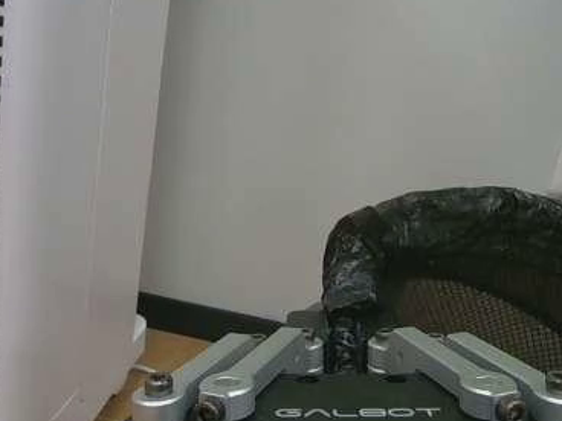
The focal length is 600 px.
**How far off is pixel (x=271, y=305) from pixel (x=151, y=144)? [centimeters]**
37.8 cm

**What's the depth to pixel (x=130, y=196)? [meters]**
0.664 m

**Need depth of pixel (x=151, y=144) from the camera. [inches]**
27.4 in

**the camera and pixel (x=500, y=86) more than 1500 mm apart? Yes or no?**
no

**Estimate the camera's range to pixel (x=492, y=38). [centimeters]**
79.1 cm

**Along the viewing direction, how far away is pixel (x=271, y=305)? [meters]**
0.967 m

